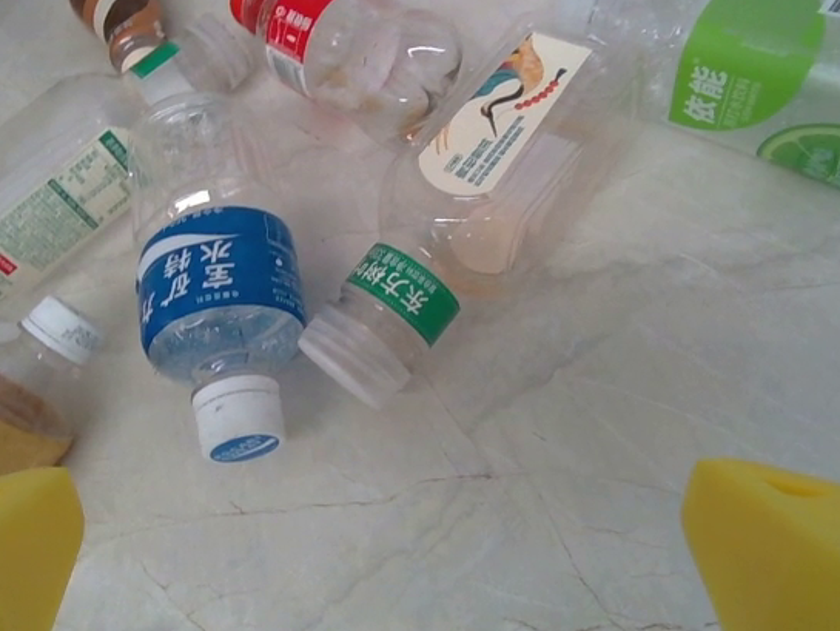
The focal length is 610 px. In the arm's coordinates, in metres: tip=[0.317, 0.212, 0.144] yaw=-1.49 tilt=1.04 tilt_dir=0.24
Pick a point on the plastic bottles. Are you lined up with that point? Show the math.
Plastic bottles: pixel (219, 298)
Going straight down, the gripper lands at: (483, 572)
Gap right in the picture ~ -0.077 m
Gap up in the picture ~ 0.083 m
Picture right, in the arm's axes = (cos(yaw), sin(yaw)) = (cos(-1.49), sin(-1.49)) = (0.081, -0.997)
Picture up, in the arm's axes = (-sin(yaw), cos(yaw)) = (0.997, 0.081)
Move = gap right * picture right + gap up * picture up = -0.077 * (0.081, -0.997) + 0.083 * (0.997, 0.081) = (0.077, 0.083) m
Target = tip + move = (0.317, 0.212) + (0.077, 0.083) = (0.394, 0.295) m
Length of the move = sqrt(0.077**2 + 0.083**2) = 0.113 m
Lined up (within 0.02 m)? 0.113 >= 0.02, so no
